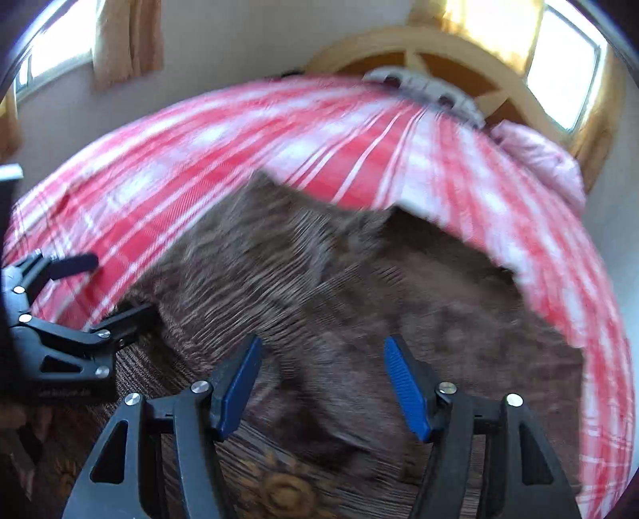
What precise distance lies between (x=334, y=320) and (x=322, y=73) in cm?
177.9

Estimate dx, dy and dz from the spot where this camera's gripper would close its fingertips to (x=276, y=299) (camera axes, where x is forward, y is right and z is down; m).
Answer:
(0.039, -0.033, -0.019)

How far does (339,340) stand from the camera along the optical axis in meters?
0.156

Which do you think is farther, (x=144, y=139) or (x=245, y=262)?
(x=144, y=139)

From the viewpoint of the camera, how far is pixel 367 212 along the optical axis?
220 mm

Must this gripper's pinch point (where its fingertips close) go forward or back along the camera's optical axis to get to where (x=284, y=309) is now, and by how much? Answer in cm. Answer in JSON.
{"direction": "forward", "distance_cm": 3.6}

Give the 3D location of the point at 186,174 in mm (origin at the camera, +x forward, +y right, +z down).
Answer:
(266, -178, -131)

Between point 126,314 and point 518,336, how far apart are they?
31.7 centimetres

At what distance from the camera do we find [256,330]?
0.153 meters

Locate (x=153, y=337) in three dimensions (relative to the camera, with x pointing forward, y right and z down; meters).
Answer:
(0.134, -0.115, 0.043)

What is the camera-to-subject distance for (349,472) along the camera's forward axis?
0.351 ft

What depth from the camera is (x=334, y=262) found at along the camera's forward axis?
0.191 meters

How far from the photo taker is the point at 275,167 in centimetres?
28.4

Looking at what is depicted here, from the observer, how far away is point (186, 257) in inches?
6.64

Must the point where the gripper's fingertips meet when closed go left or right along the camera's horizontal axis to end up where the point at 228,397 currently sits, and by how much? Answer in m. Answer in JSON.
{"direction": "left", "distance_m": 0.032}

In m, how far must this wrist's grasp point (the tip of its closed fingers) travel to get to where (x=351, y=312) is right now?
0.044

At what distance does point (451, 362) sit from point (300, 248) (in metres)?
0.148

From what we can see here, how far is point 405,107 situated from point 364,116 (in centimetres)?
39.5

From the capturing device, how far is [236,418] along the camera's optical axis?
0.070 m

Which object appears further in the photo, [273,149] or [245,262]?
[273,149]

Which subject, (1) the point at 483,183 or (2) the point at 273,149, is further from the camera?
(1) the point at 483,183

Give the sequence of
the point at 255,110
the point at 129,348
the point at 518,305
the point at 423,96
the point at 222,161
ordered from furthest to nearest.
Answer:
the point at 423,96, the point at 255,110, the point at 222,161, the point at 518,305, the point at 129,348

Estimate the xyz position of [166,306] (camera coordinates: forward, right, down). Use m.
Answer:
(0.144, -0.108, 0.022)

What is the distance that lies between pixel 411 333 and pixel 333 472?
0.358ft

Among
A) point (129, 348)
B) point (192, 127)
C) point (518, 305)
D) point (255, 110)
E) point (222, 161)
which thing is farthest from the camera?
point (255, 110)

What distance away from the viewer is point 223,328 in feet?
0.488

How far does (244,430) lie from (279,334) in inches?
2.62
